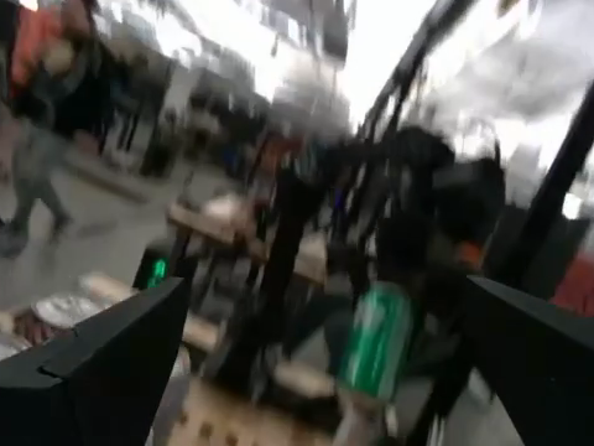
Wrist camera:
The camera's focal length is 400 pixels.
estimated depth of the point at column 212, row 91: 499.5 centimeters
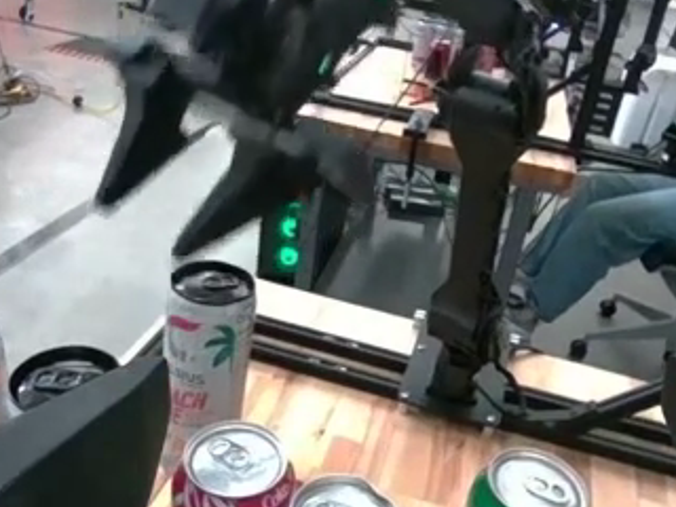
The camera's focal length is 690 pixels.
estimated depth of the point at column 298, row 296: 104.4 centimeters
